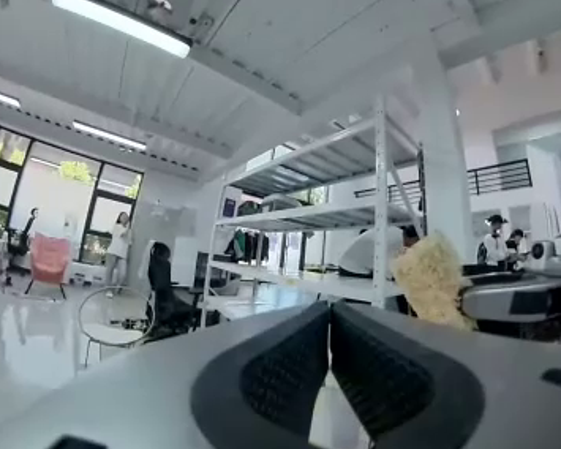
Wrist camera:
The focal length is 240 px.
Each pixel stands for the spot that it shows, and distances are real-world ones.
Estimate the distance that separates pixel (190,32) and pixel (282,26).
about 85.9cm

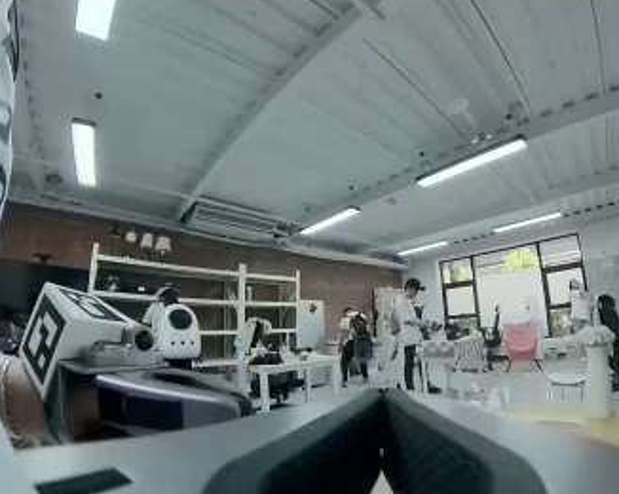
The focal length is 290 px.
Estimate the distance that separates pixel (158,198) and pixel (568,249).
about 689.2cm

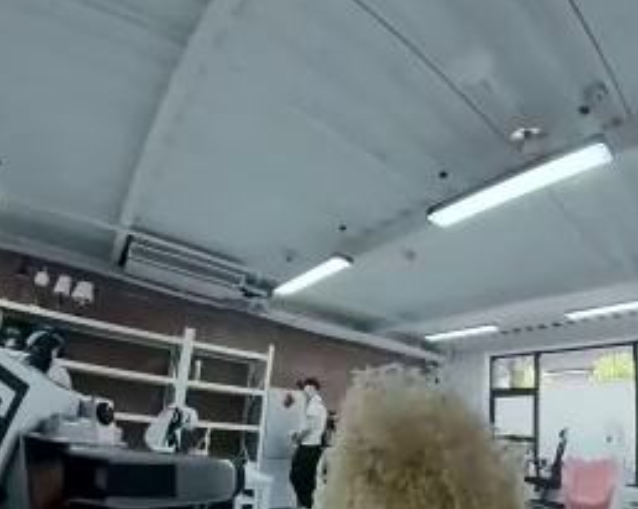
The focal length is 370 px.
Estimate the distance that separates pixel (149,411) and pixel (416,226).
about 351.2cm

